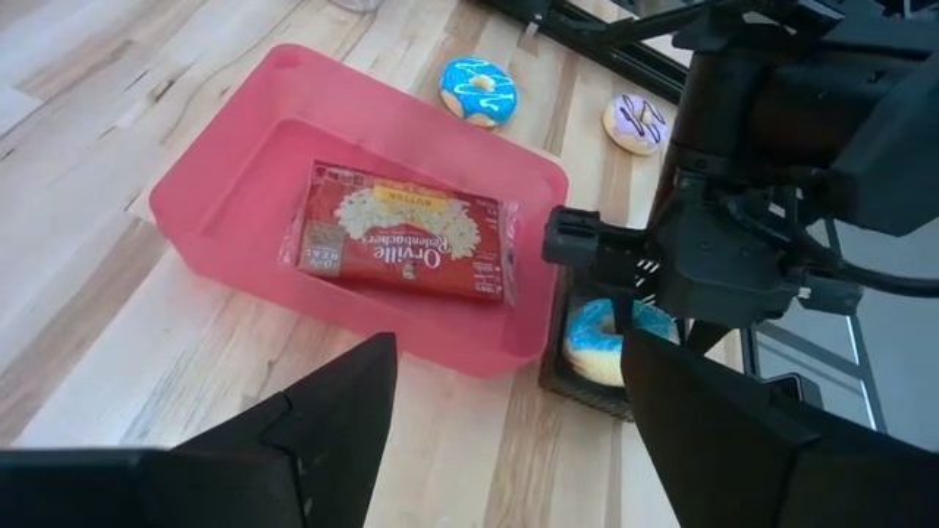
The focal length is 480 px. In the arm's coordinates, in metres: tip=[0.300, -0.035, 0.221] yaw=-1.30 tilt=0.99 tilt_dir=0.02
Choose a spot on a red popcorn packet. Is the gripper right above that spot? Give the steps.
Red popcorn packet: pixel (389, 232)
Spot straight below the gripper: (359, 500)
Offset right in the image: about -0.005 m (as if seen from straight overhead; perspective puts the point's pixel right of the landing spot)
Offset up in the image: about 0.186 m
Image right, in the arm's axes = (cos(yaw), sin(yaw)) = (cos(-1.30), sin(-1.30)) = (0.267, -0.964)
Image up, in the arm's axes = (-sin(yaw), cos(yaw)) = (0.964, 0.267)
Move = offset right * image right + offset up * image up = -0.005 * (0.267, -0.964) + 0.186 * (0.964, 0.267) = (0.178, 0.054) m
Target = tip + move = (0.300, -0.035) + (0.178, 0.054) = (0.478, 0.019) m
Distance to move = sqrt(0.178^2 + 0.054^2) = 0.186 m
Lined up (within 0.02 m)? 0.186 >= 0.02, so no
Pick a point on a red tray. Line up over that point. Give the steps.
Red tray: pixel (311, 110)
Spot straight below the gripper: (359, 500)
Offset right in the image: about -0.085 m
Offset up in the image: about 0.296 m
Image right, in the arm's axes = (cos(yaw), sin(yaw)) = (cos(-1.30), sin(-1.30)) = (0.267, -0.964)
Image up, in the arm's axes = (-sin(yaw), cos(yaw)) = (0.964, 0.267)
Move = offset right * image right + offset up * image up = -0.085 * (0.267, -0.964) + 0.296 * (0.964, 0.267) = (0.263, 0.161) m
Target = tip + move = (0.300, -0.035) + (0.263, 0.161) = (0.563, 0.126) m
Distance to move = sqrt(0.263^2 + 0.161^2) = 0.308 m
Lined up already (within 0.02 m)? 0.308 >= 0.02, so no
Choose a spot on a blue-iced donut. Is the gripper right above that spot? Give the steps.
Blue-iced donut: pixel (477, 87)
Spot straight below the gripper: (359, 500)
Offset right in the image: about 0.061 m
Offset up in the image: about 0.378 m
Image right, in the arm's axes = (cos(yaw), sin(yaw)) = (cos(-1.30), sin(-1.30)) = (0.267, -0.964)
Image up, in the arm's axes = (-sin(yaw), cos(yaw)) = (0.964, 0.267)
Move = offset right * image right + offset up * image up = 0.061 * (0.267, -0.964) + 0.378 * (0.964, 0.267) = (0.381, 0.042) m
Target = tip + move = (0.300, -0.035) + (0.381, 0.042) = (0.681, 0.007) m
Distance to move = sqrt(0.381^2 + 0.042^2) = 0.383 m
Lined up (within 0.02 m)? 0.383 >= 0.02, so no
